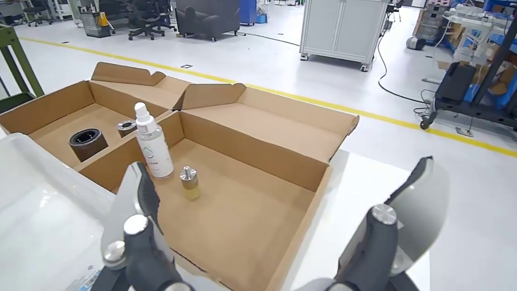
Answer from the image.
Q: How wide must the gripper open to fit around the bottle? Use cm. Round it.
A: 4 centimeters.
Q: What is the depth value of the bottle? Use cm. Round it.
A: 35 centimeters.
